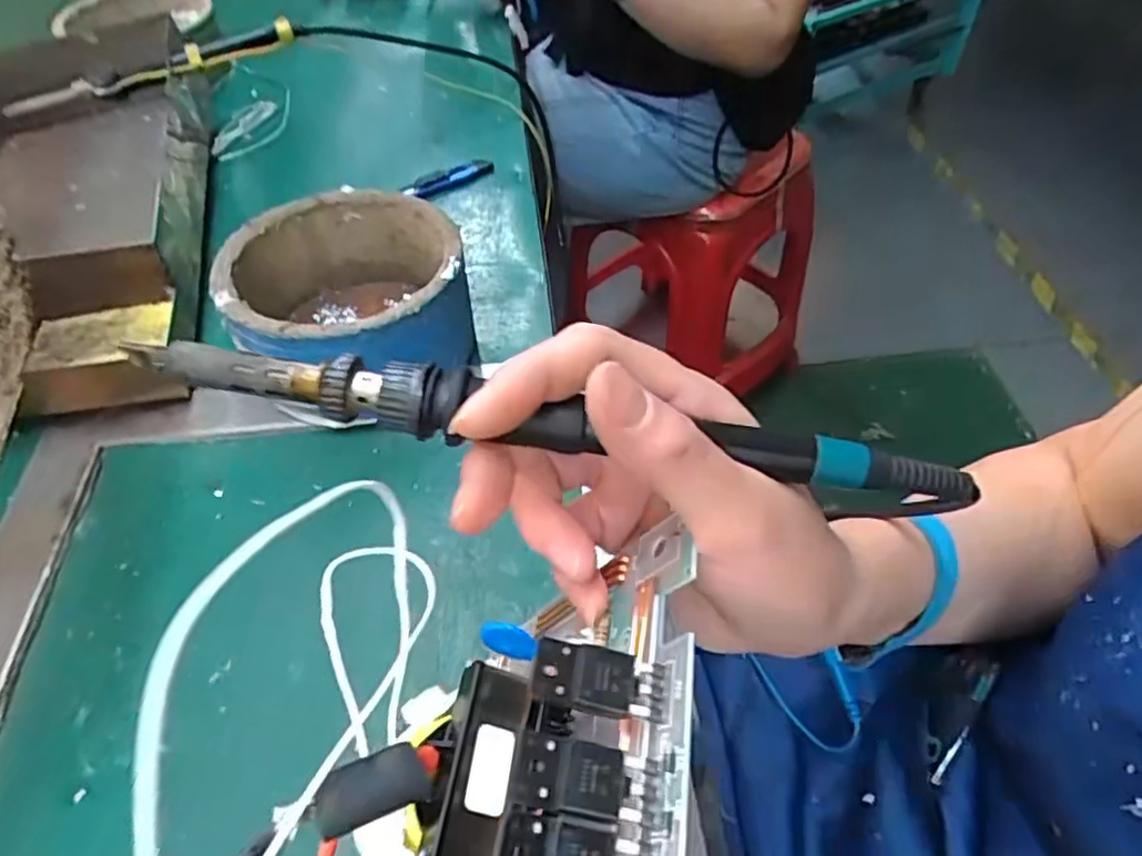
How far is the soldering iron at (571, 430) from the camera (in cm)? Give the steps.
Edge pixels: (126, 351), (974, 503)
Physical size across the line of sight ≈ 23.7 cm
Apparent size = sqrt((974 - 126)^2 + (503 - 351)^2) = 862 px
Focal length ≈ 720 px
Distance = focal length * physical size / apparent size = 720 * 23.7 / 862 = 19.8 cm
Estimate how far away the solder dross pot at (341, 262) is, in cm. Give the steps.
Edge pixels: (208, 281), (468, 281)
Physical size across the line of sight ≈ 13.8 cm
Apparent size = 468 - 208 = 260 px
Distance = focal length * physical size / apparent size = 720 * 13.8 / 260 = 38.2 cm
